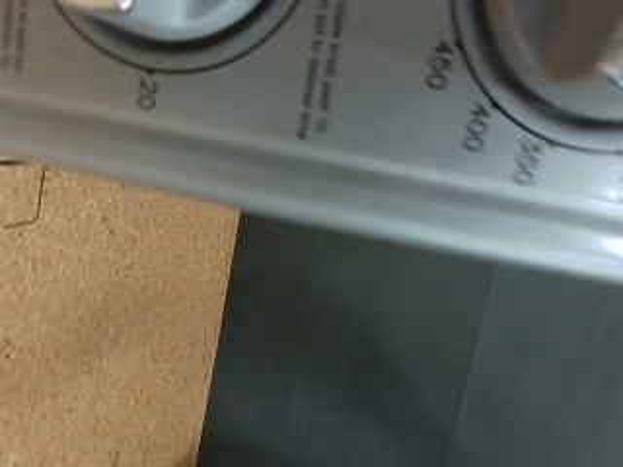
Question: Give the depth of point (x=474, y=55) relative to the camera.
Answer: 8.1 cm

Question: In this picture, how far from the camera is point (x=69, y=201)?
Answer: 25.9 cm

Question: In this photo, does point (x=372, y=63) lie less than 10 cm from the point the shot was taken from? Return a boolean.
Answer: true

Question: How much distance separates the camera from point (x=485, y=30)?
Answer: 8.1 cm

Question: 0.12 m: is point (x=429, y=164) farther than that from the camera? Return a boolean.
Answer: false

